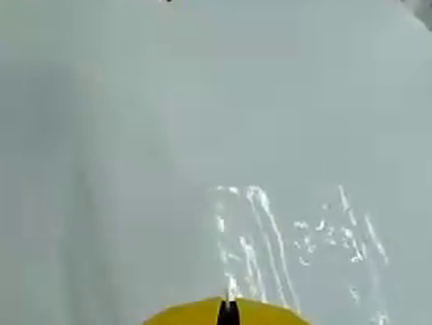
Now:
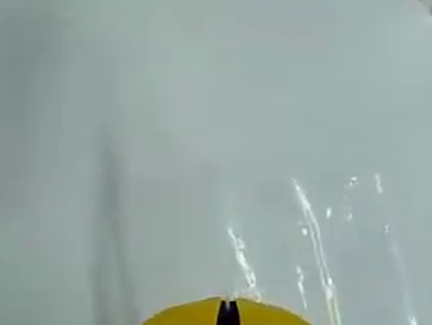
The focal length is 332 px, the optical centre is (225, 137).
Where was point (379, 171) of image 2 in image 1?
[372, 179]
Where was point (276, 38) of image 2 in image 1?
[267, 66]
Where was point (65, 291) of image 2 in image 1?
[110, 314]
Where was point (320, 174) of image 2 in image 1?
[319, 189]
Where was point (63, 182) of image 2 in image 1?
[96, 221]
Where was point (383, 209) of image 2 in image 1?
[380, 213]
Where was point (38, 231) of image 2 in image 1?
[80, 265]
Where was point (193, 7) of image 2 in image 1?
[188, 46]
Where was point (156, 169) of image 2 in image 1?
[175, 201]
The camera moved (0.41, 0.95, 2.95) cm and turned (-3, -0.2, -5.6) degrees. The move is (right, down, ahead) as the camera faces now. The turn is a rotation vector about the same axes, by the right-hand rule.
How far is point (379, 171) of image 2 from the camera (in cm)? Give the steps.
Match in image 1: (372, 179)
Lens distortion: too large to triangulate
Depth by eye ≈ 28.3 cm
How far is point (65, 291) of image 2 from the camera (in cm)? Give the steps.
Match in image 1: (110, 314)
Lens distortion: too large to triangulate
Depth by eye ≈ 13.1 cm
